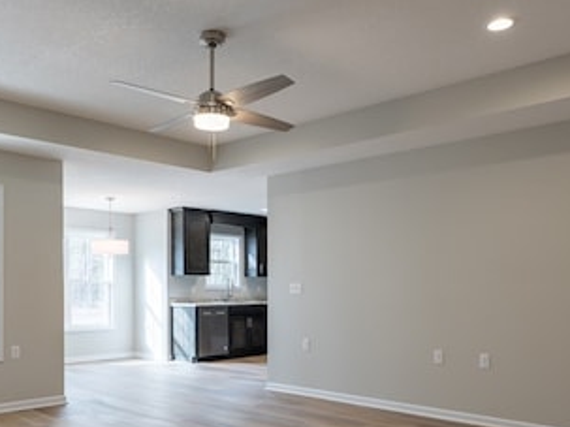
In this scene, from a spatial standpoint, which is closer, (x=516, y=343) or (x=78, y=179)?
(x=516, y=343)

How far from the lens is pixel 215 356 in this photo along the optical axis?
29.6ft

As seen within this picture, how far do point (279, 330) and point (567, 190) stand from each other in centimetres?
324

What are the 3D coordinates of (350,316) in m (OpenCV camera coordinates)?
(0.66, 1.06, 5.78)

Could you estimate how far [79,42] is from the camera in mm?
3704

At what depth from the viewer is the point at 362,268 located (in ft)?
18.9

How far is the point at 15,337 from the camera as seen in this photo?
5.35 meters

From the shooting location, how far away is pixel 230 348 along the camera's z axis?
928 centimetres

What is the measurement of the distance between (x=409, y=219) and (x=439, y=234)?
34 cm

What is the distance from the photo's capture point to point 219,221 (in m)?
9.70

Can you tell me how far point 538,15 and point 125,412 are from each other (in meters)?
4.48

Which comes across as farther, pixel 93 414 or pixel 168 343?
pixel 168 343

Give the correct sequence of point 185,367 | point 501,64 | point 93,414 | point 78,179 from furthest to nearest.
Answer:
point 185,367 → point 78,179 → point 93,414 → point 501,64

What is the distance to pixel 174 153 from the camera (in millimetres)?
6030

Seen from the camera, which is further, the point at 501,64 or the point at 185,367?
the point at 185,367

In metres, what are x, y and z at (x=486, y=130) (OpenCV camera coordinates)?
(1.64, -0.65, 4.90)

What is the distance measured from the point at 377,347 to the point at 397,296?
55 centimetres

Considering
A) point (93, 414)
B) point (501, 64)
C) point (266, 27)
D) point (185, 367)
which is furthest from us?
point (185, 367)

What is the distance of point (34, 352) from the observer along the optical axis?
5.48 meters

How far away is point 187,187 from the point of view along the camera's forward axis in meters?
7.25

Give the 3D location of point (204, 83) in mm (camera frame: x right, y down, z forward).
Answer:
(-620, -960, 4463)

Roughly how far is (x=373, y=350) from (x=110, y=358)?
5.21 metres

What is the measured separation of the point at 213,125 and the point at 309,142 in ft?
6.94
